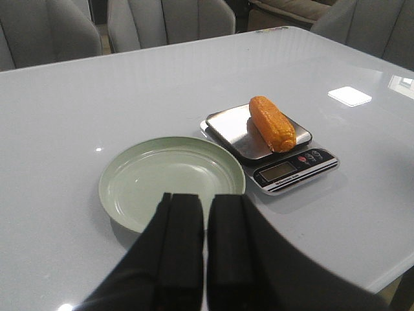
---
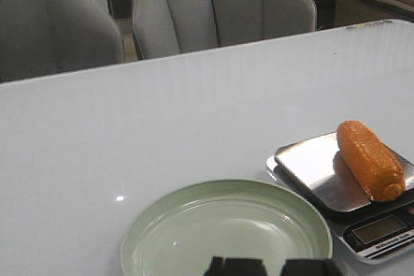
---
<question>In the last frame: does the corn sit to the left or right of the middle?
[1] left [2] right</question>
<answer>[2]</answer>
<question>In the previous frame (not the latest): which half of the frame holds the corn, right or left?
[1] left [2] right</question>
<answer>[2]</answer>
